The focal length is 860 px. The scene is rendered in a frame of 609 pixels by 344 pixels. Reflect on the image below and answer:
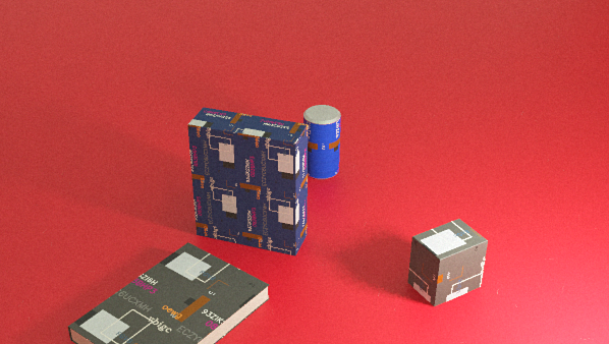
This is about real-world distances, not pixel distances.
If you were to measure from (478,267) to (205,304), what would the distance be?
40.7 cm

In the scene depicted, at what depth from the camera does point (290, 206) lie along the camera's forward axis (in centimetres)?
132.3

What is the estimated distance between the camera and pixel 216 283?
1.27m

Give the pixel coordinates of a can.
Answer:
[323,140]

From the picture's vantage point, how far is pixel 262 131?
4.216 feet

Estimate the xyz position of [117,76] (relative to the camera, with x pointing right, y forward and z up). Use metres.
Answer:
(-0.415, 1.903, 0.212)

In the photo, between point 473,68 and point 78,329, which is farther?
point 473,68

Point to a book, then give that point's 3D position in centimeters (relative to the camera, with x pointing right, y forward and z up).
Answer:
(169,317), at (-19.2, 121.2, -20.6)

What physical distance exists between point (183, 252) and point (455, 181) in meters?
0.52

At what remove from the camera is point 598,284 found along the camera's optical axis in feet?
4.34

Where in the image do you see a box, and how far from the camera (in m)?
(447, 262), 1.239 m

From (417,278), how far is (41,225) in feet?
2.08

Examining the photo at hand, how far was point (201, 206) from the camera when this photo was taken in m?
1.38

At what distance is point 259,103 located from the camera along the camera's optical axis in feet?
5.91

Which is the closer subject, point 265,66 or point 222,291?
point 222,291

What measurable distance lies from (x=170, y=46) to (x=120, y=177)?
566mm

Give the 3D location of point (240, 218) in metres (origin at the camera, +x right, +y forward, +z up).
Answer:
(-0.101, 1.368, -0.074)

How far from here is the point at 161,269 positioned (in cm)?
130.1

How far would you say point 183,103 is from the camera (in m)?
1.80

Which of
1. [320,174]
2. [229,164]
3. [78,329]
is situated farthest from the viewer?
[320,174]
